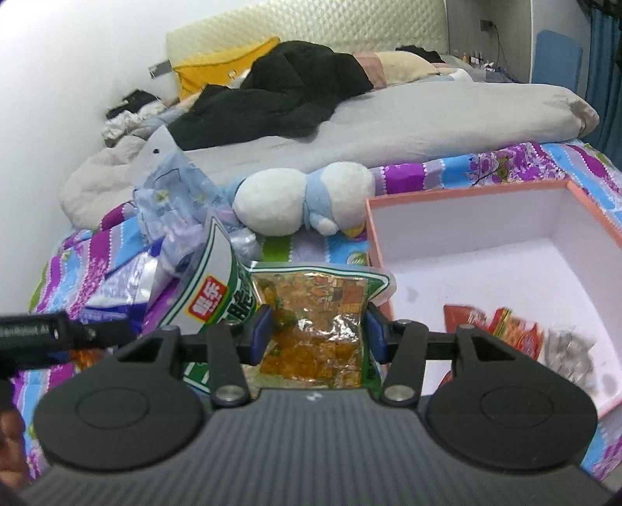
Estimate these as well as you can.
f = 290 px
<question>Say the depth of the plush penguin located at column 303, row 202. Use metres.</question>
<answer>0.427 metres.</answer>
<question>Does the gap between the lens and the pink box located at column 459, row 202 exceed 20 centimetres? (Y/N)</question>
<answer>Y</answer>
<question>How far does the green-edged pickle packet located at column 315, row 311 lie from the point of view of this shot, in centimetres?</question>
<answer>Around 13.6 centimetres.</answer>
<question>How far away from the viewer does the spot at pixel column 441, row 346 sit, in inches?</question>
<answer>Looks like 3.3 inches.</answer>
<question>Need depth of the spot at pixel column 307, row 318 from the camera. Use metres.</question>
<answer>0.134 metres or so.</answer>
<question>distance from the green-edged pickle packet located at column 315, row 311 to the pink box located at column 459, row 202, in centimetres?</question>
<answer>I'd say 28.5 centimetres.</answer>
